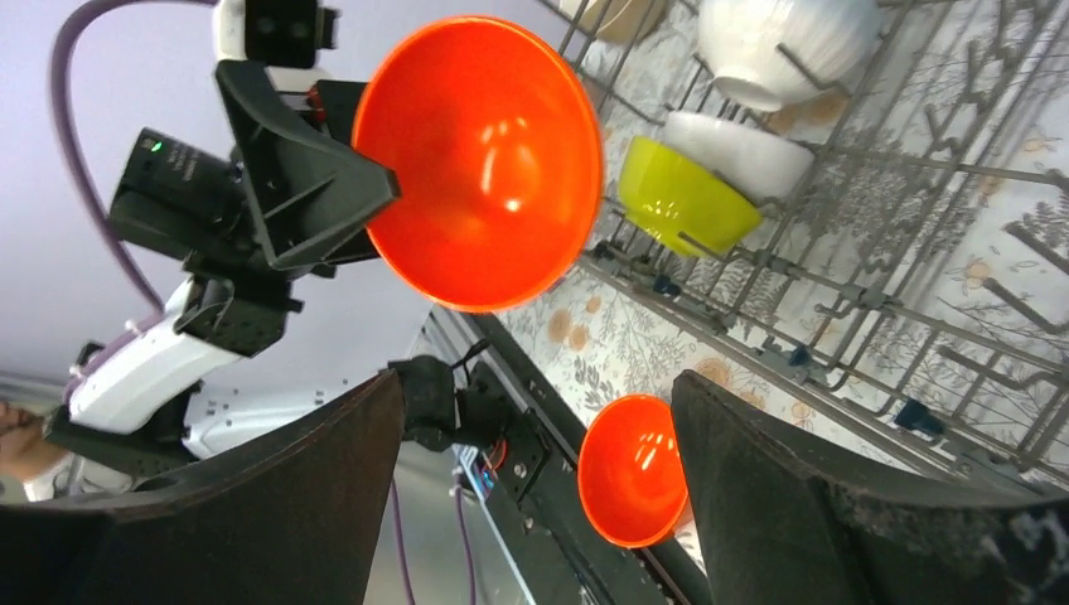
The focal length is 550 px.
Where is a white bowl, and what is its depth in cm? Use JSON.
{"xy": [826, 30], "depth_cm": 33.4}
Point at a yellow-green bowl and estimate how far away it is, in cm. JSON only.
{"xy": [677, 201], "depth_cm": 36.5}
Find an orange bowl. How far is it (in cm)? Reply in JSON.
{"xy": [477, 120], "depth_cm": 23.8}
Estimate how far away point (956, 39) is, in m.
0.37
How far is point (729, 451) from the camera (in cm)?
10.2
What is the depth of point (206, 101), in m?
0.65
